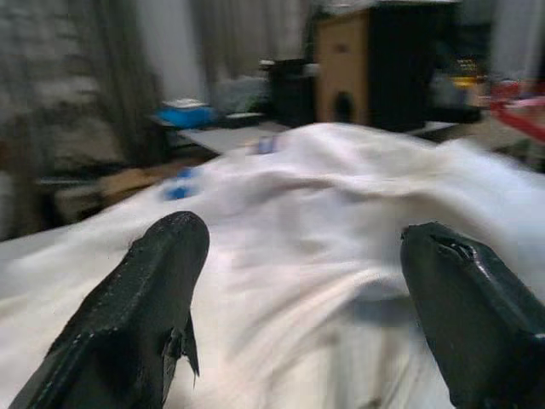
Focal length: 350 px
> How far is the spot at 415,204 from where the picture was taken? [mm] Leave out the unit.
179
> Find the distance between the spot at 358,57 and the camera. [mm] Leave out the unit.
917
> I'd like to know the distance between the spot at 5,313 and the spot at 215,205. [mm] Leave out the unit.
157
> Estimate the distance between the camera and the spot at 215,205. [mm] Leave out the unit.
263
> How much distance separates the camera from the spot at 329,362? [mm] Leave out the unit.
154
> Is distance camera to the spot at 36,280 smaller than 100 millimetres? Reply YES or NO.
NO
